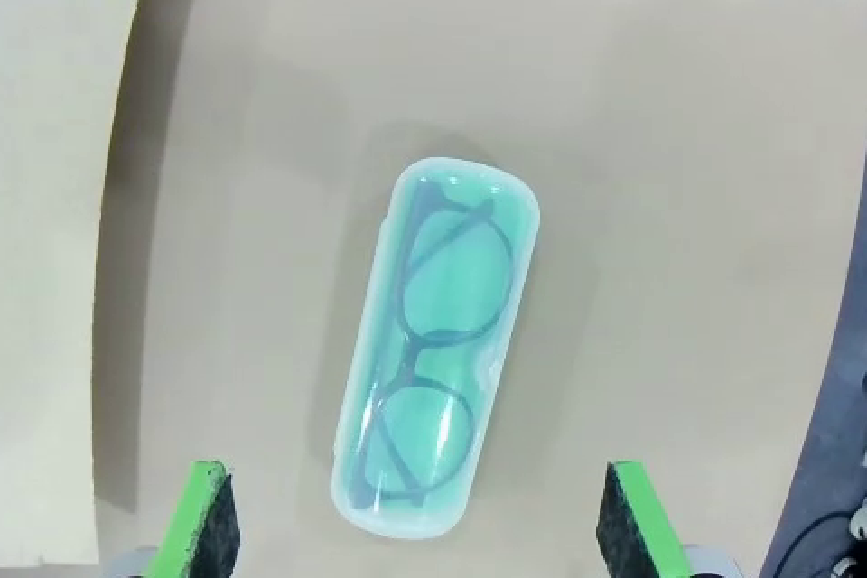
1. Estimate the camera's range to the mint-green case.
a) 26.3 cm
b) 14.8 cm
a
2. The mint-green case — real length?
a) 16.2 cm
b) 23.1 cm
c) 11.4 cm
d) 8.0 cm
a
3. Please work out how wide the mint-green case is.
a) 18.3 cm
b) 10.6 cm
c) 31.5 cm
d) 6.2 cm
d
